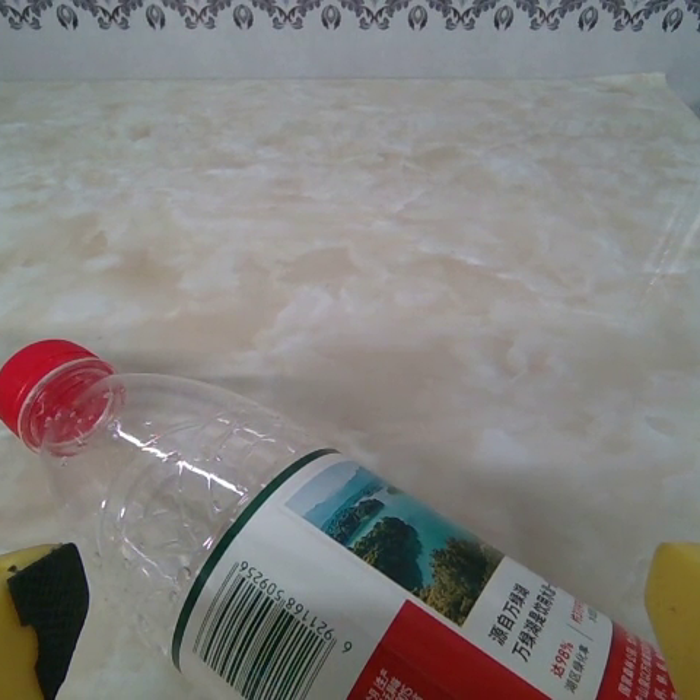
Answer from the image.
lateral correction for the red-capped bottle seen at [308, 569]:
Left
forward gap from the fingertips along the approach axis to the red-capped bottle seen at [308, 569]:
0.013m
